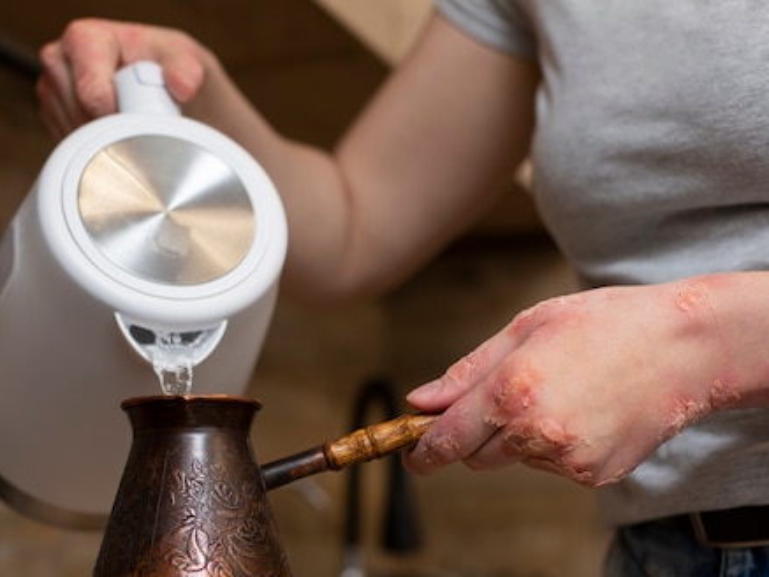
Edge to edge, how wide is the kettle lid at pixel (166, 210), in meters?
approx. 0.086 m
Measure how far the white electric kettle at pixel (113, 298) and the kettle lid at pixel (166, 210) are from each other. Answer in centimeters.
approx. 5.5 cm
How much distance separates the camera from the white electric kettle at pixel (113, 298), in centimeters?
approx. 95.2 cm
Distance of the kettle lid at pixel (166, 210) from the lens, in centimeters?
approx. 98.2 cm
